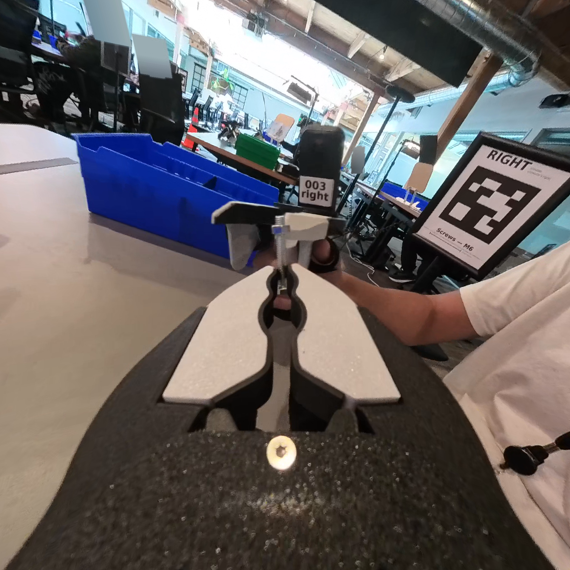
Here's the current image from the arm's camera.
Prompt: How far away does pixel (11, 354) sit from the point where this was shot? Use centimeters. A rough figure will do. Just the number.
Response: 18

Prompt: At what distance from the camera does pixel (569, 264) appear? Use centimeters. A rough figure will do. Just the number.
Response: 34

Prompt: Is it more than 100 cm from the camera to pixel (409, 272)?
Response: Yes.

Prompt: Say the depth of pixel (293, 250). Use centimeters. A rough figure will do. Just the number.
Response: 22

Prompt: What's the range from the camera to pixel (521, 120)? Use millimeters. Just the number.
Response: 3619

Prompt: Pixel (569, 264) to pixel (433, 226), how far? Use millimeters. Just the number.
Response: 424

